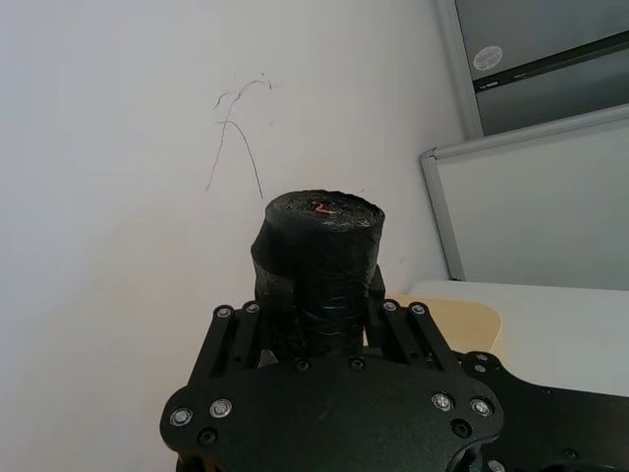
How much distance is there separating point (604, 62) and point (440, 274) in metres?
0.92

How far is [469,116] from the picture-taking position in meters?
1.53

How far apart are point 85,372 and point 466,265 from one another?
3.424 ft

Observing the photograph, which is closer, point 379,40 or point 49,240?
point 49,240

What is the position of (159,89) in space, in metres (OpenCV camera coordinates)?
(-0.176, -0.169, 0.439)

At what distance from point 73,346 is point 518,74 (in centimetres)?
161.4

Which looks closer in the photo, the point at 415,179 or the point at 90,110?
the point at 90,110

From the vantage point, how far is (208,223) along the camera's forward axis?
1.599ft

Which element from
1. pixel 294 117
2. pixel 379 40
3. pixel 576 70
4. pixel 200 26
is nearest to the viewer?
pixel 200 26

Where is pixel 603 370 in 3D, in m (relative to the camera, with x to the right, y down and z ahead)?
(0.443, 0.202, 0.584)

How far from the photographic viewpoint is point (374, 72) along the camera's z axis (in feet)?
2.92

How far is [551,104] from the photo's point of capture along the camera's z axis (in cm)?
140.8

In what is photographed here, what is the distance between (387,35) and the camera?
3.139 ft

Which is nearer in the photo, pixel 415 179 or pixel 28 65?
pixel 28 65

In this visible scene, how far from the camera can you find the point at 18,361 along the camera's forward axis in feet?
1.07

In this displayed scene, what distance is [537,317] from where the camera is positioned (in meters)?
0.75

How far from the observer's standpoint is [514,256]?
1.08 metres

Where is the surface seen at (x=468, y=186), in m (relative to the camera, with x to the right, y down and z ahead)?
(0.430, -0.143, 1.073)

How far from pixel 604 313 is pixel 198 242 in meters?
0.74

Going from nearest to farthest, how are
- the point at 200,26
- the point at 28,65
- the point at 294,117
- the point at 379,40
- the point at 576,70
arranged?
the point at 28,65
the point at 200,26
the point at 294,117
the point at 379,40
the point at 576,70

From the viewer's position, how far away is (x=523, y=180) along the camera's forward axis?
99.8 centimetres

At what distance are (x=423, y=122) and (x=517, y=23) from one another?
0.61m

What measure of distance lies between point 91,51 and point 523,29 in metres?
1.48
